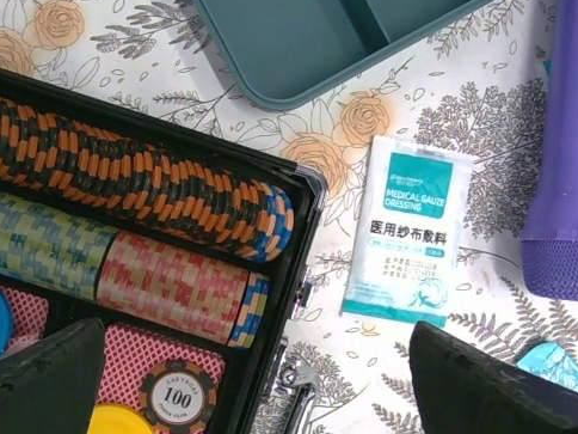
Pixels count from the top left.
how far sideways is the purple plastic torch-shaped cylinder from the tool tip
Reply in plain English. I'd say 15.5 centimetres right.
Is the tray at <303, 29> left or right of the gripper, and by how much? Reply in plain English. My estimate is 2.6 centimetres right.
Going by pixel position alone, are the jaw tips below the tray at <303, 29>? Yep.
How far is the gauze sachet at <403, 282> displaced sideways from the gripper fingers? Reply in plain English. From here, 8.3 centimetres right.
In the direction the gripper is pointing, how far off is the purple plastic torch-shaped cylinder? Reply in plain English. I'd say 8.7 centimetres.
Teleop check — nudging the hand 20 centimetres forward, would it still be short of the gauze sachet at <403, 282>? Nope.
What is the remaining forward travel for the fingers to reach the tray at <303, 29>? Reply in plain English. The tray at <303, 29>: 19.9 centimetres.
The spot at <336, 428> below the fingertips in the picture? Yep.
